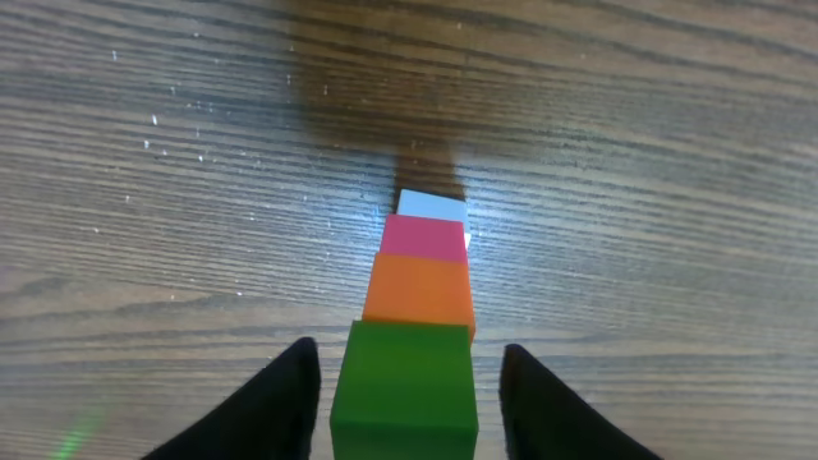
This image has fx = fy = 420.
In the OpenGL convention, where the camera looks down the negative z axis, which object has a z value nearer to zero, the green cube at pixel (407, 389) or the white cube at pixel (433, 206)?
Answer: the green cube
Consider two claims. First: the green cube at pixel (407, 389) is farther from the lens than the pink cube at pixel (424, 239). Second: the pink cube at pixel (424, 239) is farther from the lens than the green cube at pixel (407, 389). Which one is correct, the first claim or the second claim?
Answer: the second claim
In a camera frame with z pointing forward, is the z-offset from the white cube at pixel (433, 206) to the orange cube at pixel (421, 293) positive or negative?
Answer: negative
